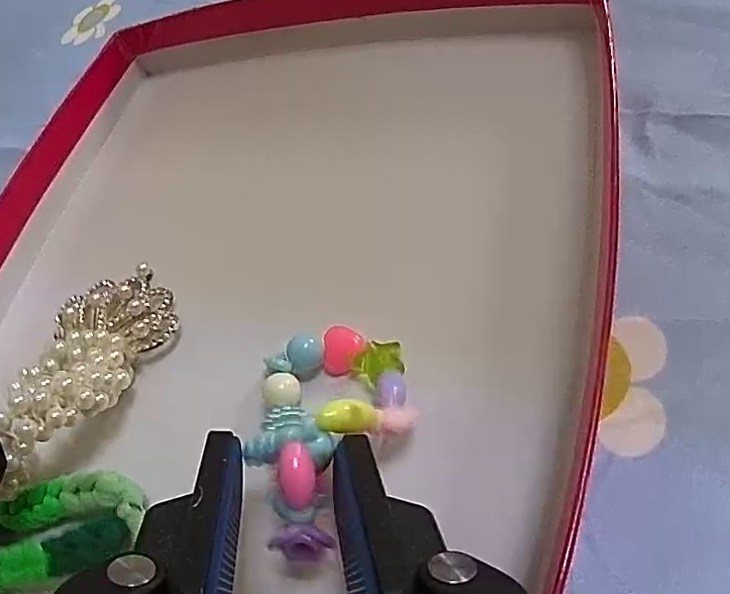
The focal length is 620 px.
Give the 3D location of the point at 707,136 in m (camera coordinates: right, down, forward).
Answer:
(0.102, -0.046, 0.160)

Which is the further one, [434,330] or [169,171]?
[169,171]

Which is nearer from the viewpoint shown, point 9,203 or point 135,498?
point 135,498

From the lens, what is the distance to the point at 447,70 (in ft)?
0.666

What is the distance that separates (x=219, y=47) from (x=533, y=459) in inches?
8.30

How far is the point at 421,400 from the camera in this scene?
148mm

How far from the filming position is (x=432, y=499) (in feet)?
0.441

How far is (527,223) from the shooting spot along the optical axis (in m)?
0.164

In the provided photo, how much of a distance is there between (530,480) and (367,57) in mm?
160

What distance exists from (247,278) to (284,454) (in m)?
0.066

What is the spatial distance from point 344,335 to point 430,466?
0.041m

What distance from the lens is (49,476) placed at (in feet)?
0.528

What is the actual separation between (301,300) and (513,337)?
0.060 meters

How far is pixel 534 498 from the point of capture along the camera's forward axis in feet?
0.415

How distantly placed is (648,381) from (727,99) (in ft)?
0.317

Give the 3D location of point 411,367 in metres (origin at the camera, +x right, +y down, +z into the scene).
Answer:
(0.012, 0.017, 0.153)

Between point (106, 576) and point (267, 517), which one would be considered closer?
point (106, 576)

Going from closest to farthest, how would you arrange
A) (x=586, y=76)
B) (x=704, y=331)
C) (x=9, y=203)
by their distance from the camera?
(x=704, y=331)
(x=586, y=76)
(x=9, y=203)

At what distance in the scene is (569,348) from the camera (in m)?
0.142

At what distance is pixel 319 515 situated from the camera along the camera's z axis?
0.445ft

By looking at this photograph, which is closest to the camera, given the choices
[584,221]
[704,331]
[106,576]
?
[106,576]

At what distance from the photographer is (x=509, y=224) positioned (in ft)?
0.543

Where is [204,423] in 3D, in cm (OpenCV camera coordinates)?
(-4.3, 3.5, 16.2)
